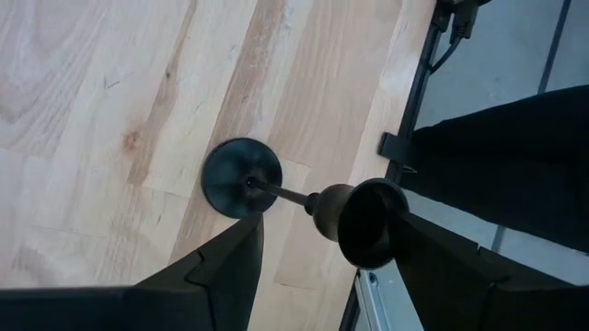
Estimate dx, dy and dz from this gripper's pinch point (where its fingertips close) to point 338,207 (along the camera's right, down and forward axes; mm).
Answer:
(5, -5, 1)

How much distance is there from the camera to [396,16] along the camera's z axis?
1.019 ft

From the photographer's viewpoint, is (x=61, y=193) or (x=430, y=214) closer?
(x=61, y=193)

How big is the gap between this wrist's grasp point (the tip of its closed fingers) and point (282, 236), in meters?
0.174

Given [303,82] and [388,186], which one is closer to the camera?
[388,186]

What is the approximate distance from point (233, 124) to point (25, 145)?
0.452 feet

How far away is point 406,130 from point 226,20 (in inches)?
8.39

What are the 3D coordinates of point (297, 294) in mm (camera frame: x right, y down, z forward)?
(1, 122, 288)

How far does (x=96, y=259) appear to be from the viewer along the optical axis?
0.214 m

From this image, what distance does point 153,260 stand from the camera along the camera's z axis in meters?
0.230

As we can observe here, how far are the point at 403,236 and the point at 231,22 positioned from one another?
0.221m

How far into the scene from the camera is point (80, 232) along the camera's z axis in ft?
0.684

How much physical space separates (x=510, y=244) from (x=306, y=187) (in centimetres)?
186.9

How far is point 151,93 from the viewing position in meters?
0.221

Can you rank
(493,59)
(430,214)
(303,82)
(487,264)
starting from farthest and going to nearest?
(493,59) > (430,214) > (303,82) > (487,264)

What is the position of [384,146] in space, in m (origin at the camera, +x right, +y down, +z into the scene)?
(0.091, -0.023, 0.311)

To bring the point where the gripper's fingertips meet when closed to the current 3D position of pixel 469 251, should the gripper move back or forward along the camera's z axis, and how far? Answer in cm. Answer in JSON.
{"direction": "back", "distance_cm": 3.9}

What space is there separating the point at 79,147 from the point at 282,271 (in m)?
0.192

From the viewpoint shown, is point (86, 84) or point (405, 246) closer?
point (405, 246)

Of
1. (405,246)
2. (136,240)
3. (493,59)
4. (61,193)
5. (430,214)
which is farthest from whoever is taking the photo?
(493,59)

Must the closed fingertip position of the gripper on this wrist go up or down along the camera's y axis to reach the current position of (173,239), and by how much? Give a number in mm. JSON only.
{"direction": "down", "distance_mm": 37}

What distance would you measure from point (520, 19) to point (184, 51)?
220.3cm

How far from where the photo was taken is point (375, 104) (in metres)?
0.308

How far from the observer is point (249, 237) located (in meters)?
0.084

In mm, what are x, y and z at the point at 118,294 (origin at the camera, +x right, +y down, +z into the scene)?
(-21, 15, 35)

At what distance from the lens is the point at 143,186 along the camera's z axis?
0.733 ft

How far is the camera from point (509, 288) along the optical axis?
0.054m
